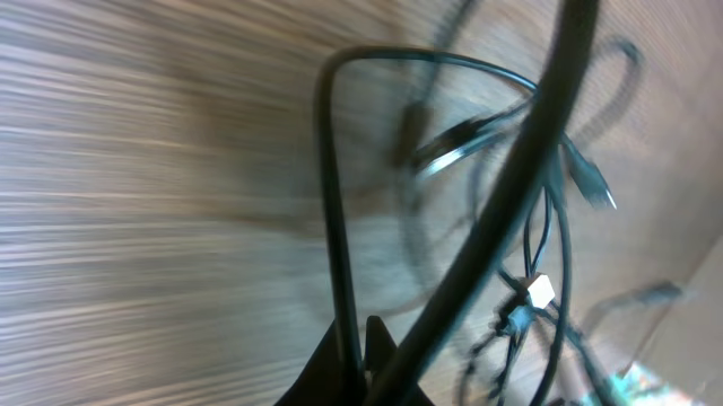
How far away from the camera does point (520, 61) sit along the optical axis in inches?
6.20

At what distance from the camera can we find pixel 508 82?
15.9 cm

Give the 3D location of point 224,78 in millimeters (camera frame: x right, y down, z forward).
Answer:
(-36, -33, 96)

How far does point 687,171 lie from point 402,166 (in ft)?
1.29

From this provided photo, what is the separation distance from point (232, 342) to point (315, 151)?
7.9cm

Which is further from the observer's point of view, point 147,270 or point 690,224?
point 690,224

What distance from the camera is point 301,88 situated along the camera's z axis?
4.29 inches

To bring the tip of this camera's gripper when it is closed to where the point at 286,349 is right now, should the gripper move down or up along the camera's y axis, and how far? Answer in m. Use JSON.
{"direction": "down", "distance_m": 0.028}

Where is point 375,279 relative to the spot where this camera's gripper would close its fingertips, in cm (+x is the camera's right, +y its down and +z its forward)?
(0.7, 0.1, 7.2)

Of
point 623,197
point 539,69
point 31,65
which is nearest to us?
point 31,65

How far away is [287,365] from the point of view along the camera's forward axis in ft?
0.53

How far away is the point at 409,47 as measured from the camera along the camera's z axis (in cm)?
12.4

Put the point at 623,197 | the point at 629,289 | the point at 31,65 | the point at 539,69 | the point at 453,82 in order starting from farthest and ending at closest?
the point at 629,289
the point at 623,197
the point at 539,69
the point at 453,82
the point at 31,65

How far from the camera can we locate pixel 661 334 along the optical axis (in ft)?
2.40

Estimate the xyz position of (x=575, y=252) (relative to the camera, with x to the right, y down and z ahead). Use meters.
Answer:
(0.172, 0.039, 0.294)

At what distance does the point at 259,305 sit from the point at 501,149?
0.426 feet

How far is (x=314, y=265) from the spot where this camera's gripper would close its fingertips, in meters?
0.05

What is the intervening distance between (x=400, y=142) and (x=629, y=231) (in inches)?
12.93

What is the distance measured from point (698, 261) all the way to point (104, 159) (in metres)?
0.89

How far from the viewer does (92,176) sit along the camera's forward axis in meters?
0.09

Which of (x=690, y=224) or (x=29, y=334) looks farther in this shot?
(x=690, y=224)

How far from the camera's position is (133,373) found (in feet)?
0.39

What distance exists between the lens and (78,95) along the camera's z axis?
0.08 meters

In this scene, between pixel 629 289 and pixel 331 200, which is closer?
pixel 331 200

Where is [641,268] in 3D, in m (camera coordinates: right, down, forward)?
(0.343, 0.080, 0.446)

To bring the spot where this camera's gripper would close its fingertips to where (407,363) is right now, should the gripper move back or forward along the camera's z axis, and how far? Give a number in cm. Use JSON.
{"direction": "back", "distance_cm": 3.4}
